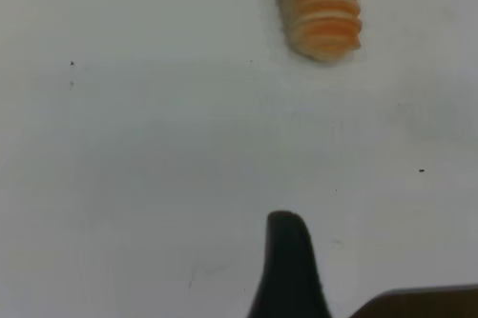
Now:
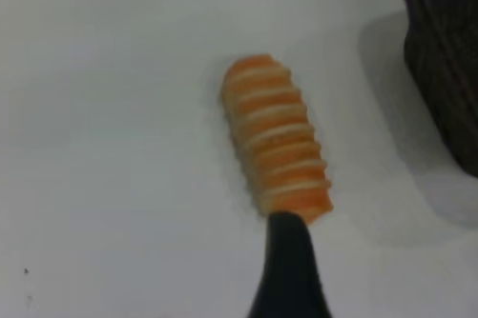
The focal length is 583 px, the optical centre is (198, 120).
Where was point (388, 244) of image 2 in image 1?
[408, 92]
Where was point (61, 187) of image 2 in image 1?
[112, 4]
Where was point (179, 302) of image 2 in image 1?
[203, 109]
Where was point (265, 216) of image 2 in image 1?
[294, 47]
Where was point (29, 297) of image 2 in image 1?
[68, 83]
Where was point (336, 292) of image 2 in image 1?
[351, 123]
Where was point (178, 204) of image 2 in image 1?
[216, 33]
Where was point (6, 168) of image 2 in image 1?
out of view
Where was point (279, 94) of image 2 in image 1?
out of view
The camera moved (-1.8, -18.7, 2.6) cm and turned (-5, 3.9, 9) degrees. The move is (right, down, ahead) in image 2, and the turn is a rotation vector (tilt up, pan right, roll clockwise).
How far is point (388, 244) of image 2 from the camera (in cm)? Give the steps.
In image 1: (408, 92)
Lens distortion: small
Corrected for the turn = (408, 92) rotated by (5, -3.9, -9) degrees = (355, 13)
Disparity in y = 13 - 244 = -231 px
Pixels from centre = 13 - 120 = -107 px
Depth = (focal length · move down - pixels from centre · move ahead) / disparity = (583 · (-18.7) - (-107) · 2.6) / (-231) = (-10902.1 - (-278.2)) / (-231) = -10623.9 / (-231) = 46.0 cm
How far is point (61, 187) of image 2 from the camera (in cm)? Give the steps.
In image 1: (112, 4)
Lens distortion: small
Corrected for the turn = (112, 4) rotated by (5, -3.9, -9) degrees = (47, -33)
Disparity in y = -33 - 187 = -220 px
Pixels from centre = -33 - 120 = -153 px
Depth = (focal length · move down - pixels from centre · move ahead) / disparity = (583 · (-18.7) - (-153) · 2.6) / (-220) = (-10902.1 - (-397.8)) / (-220) = -10504.3 / (-220) = 47.7 cm
